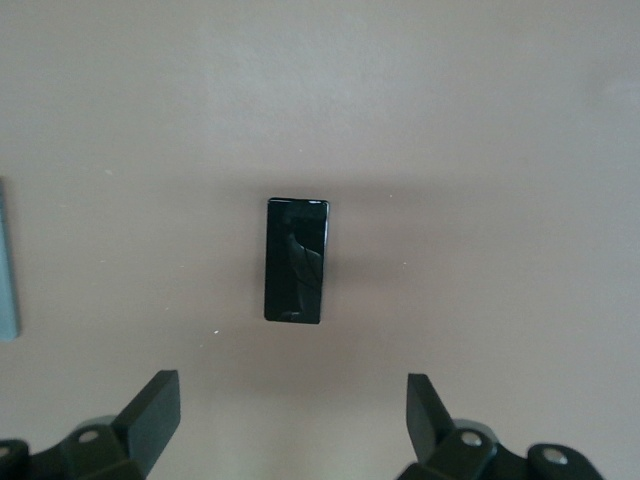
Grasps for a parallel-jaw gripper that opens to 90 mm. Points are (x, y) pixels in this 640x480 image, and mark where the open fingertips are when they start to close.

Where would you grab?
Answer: [[258, 259], [331, 264]]

